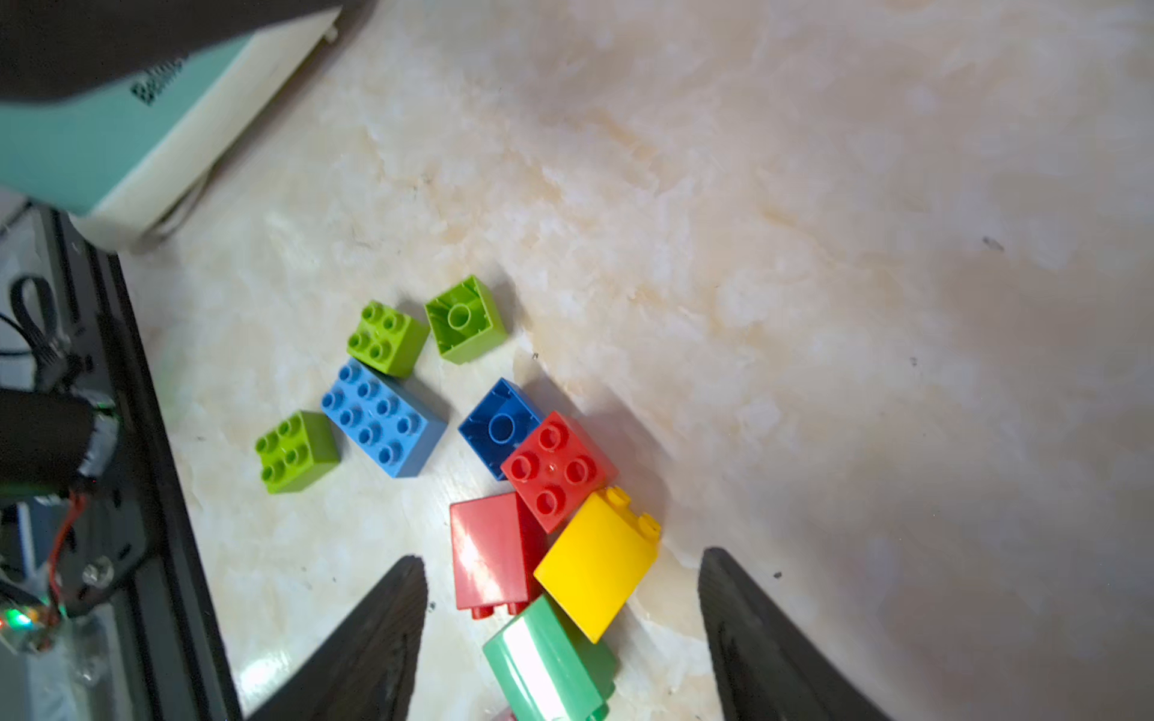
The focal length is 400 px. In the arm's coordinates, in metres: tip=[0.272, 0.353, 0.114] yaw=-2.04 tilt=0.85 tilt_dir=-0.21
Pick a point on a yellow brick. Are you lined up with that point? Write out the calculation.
Yellow brick: pixel (603, 554)
Where the gripper would land if lowered straight down: (612, 550)
Error right in the image: about -0.004 m
Error up in the image: about -0.001 m
Image right, in the arm's axes = (cos(yaw), sin(yaw)) = (cos(-2.04), sin(-2.04)) = (-0.452, -0.892)
Image up, in the arm's axes = (-sin(yaw), cos(yaw)) = (0.892, -0.452)
Move = error right * image right + error up * image up = -0.004 * (-0.452, -0.892) + (-0.001) * (0.892, -0.452) = (0.001, 0.004) m
Target = tip + move = (0.272, 0.353) + (0.001, 0.004) = (0.273, 0.357) m
Length of the move = sqrt(0.001^2 + 0.004^2) = 0.004 m
Lined up (within 0.02 m)? 0.004 < 0.02, so yes
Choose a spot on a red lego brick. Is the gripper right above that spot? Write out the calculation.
Red lego brick: pixel (555, 469)
Where the gripper would land if lowered straight down: (612, 550)
Error right in the image: about -0.021 m
Error up in the image: about 0.028 m
Image right, in the arm's axes = (cos(yaw), sin(yaw)) = (cos(-2.04), sin(-2.04)) = (-0.452, -0.892)
Image up, in the arm's axes = (-sin(yaw), cos(yaw)) = (0.892, -0.452)
Move = error right * image right + error up * image up = -0.021 * (-0.452, -0.892) + 0.028 * (0.892, -0.452) = (0.034, 0.006) m
Target = tip + move = (0.272, 0.353) + (0.034, 0.006) = (0.306, 0.359) m
Length of the move = sqrt(0.034^2 + 0.006^2) = 0.035 m
Lined up (within 0.02 m)? 0.035 >= 0.02, so no
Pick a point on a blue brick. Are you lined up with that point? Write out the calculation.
Blue brick: pixel (390, 424)
Where the gripper would land if lowered straight down: (612, 550)
Error right in the image: about -0.114 m
Error up in the image: about 0.051 m
Image right, in the arm's axes = (cos(yaw), sin(yaw)) = (cos(-2.04), sin(-2.04)) = (-0.452, -0.892)
Image up, in the arm's axes = (-sin(yaw), cos(yaw)) = (0.892, -0.452)
Move = error right * image right + error up * image up = -0.114 * (-0.452, -0.892) + 0.051 * (0.892, -0.452) = (0.097, 0.079) m
Target = tip + move = (0.272, 0.353) + (0.097, 0.079) = (0.369, 0.432) m
Length of the move = sqrt(0.097^2 + 0.079^2) = 0.125 m
Lined up (within 0.02 m)? 0.125 >= 0.02, so no
